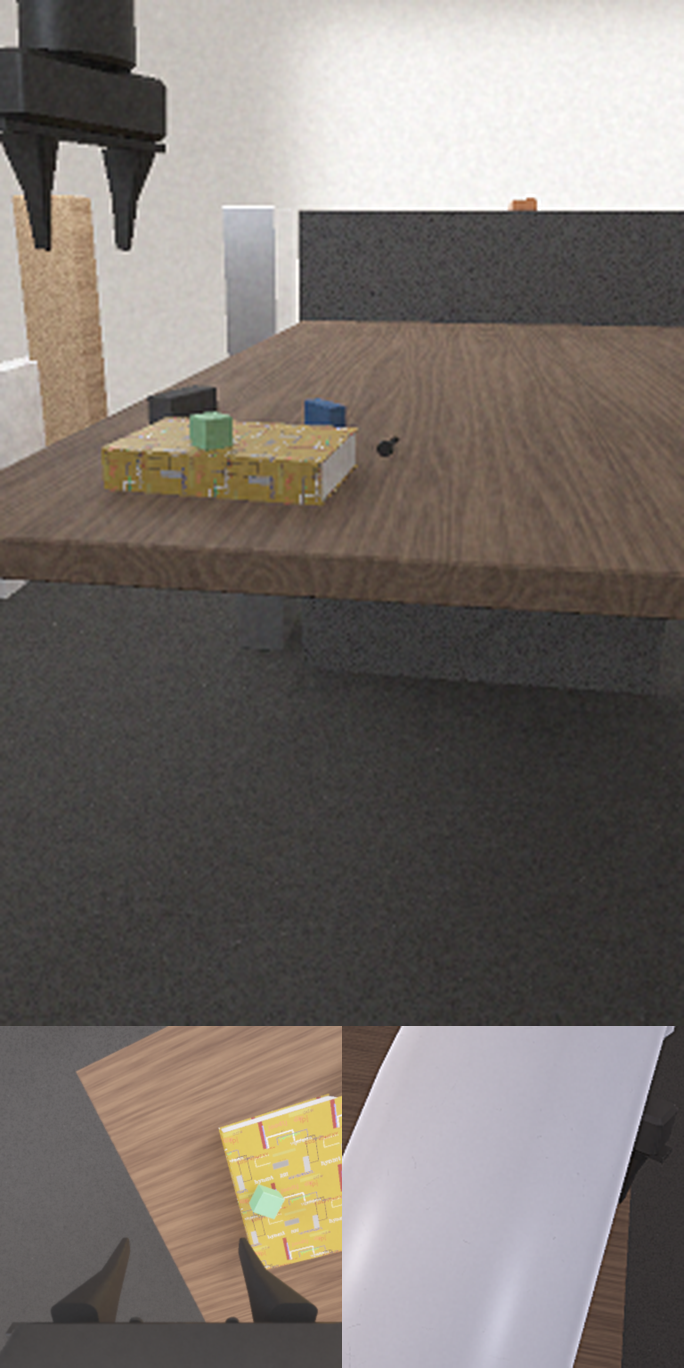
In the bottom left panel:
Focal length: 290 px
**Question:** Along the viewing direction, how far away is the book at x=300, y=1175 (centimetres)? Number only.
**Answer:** 30

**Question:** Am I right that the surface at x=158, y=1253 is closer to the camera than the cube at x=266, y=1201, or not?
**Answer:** No.

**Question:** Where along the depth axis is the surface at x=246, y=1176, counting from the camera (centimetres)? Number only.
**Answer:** 30

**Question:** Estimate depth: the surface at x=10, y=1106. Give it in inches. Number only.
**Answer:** 49

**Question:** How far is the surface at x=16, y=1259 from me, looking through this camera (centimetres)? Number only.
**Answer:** 153

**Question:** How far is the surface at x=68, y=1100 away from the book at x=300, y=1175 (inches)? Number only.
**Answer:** 45

